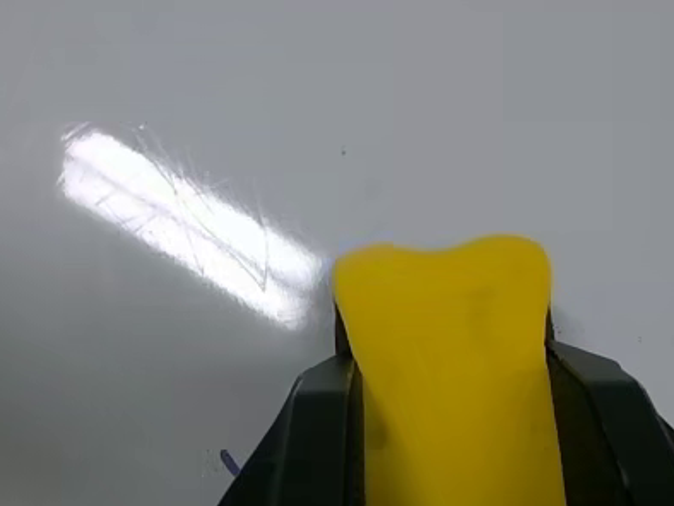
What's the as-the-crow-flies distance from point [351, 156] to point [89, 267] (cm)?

About 4.9 cm

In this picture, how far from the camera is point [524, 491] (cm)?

About 8.4 cm

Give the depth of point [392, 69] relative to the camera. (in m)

About 0.128 m

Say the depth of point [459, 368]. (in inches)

About 3.7 in

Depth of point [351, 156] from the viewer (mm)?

About 123 mm

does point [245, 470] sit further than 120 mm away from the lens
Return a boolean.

False

